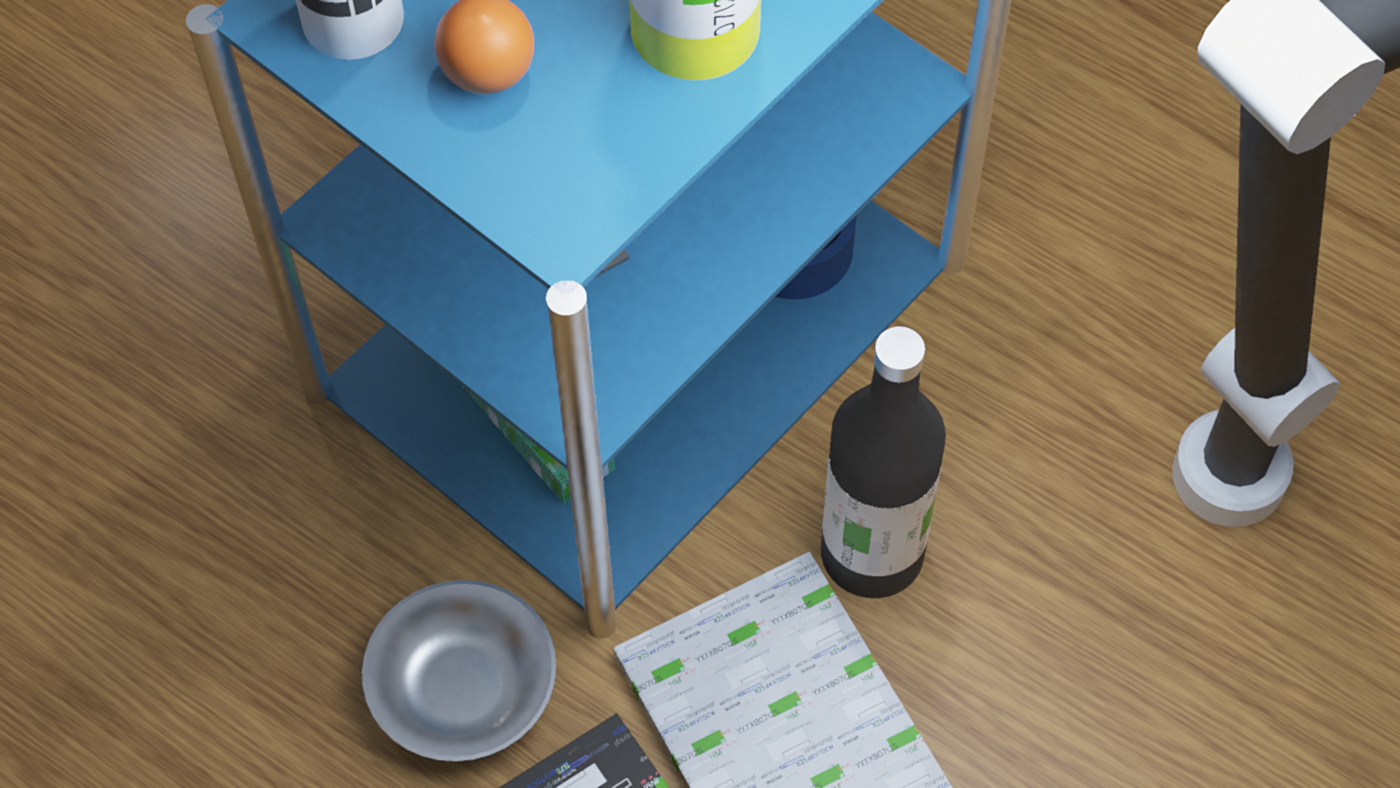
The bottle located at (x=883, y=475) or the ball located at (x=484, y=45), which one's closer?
ball
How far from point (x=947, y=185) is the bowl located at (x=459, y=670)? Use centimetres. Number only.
55
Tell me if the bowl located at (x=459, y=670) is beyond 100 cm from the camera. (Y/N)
Y
